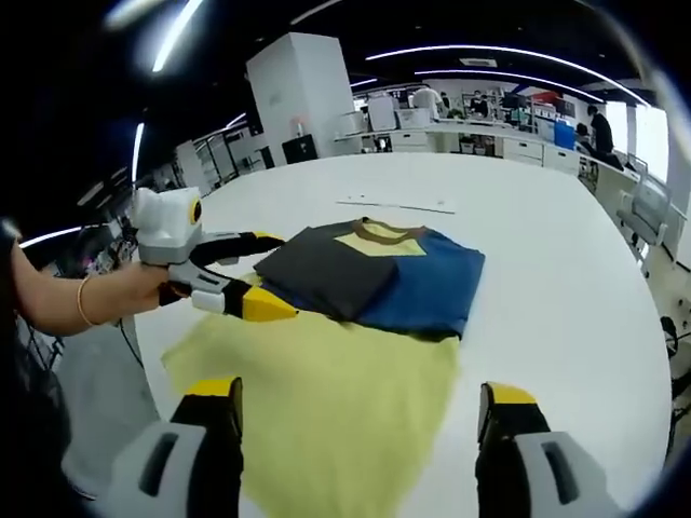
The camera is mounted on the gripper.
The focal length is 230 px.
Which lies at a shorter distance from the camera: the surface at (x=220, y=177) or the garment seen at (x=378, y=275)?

the garment seen at (x=378, y=275)

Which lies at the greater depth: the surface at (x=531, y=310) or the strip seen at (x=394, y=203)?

the strip seen at (x=394, y=203)

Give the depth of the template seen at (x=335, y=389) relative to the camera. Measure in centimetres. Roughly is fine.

around 19 cm

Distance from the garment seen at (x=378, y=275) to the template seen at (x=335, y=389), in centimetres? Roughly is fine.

around 15 cm

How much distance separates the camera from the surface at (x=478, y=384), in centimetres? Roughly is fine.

around 17 cm

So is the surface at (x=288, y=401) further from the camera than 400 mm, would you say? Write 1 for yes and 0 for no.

0

